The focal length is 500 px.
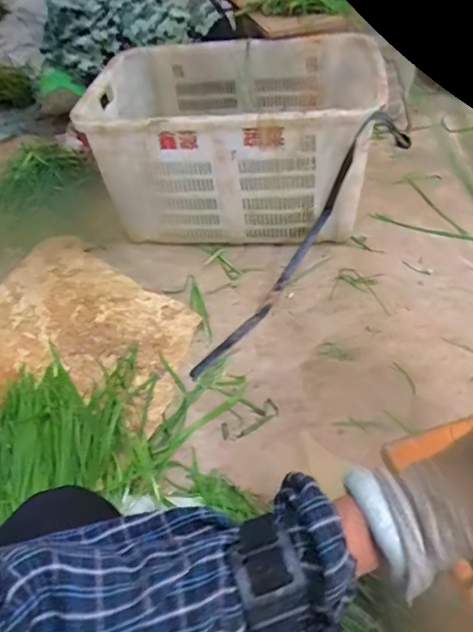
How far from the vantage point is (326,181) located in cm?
107.0

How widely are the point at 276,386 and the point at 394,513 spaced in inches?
27.41

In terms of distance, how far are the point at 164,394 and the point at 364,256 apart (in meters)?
0.58

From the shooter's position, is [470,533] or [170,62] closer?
[470,533]

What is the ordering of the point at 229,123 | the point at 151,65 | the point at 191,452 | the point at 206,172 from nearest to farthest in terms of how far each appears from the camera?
the point at 191,452, the point at 229,123, the point at 206,172, the point at 151,65

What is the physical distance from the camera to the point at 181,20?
4.078 ft

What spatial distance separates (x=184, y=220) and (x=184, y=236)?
1.68 inches

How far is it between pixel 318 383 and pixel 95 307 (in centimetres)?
48.6

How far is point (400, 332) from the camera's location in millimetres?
1044

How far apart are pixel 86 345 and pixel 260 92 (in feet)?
2.74

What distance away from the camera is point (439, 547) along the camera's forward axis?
26.4 centimetres

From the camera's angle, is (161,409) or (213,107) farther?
(213,107)

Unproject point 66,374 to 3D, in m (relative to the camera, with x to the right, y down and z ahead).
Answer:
(-0.334, 0.115, 0.987)

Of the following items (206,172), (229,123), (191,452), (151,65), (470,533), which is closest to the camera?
(470,533)

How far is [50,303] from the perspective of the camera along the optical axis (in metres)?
1.03

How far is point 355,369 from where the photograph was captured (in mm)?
971

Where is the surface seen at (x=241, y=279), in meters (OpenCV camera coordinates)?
(0.010, -0.083, 1.139)

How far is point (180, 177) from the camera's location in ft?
3.58

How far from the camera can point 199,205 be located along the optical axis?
1142 millimetres

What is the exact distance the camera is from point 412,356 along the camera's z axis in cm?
100.3

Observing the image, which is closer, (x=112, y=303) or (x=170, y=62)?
(x=112, y=303)

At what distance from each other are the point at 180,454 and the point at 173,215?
0.56 metres

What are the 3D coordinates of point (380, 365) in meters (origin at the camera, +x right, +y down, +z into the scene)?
(0.277, 0.095, 0.969)
